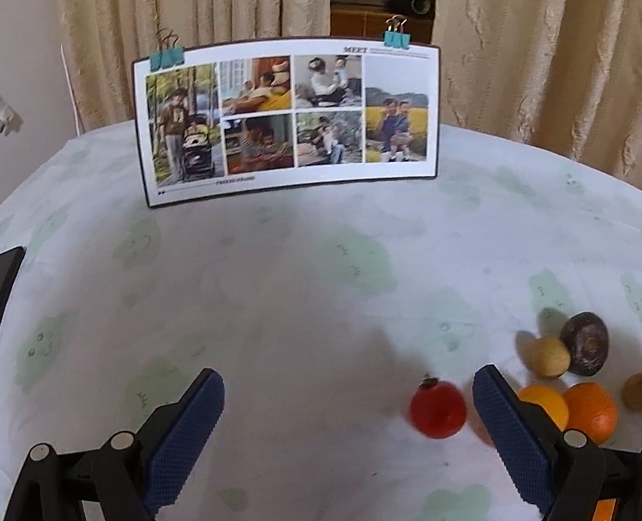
Where along the depth axis is the red tomato at 437,409, counting from the camera? Reply in plain English.
It's about 5.4 in away.
Give the depth of the dark brown fruit at 585,343 relative to the camera. Reply in plain English.
Its depth is about 6.3 in.
Estimate the distance from the camera to the clipped photo board at 287,118. Reply in plain English.
The depth is 11.2 in.
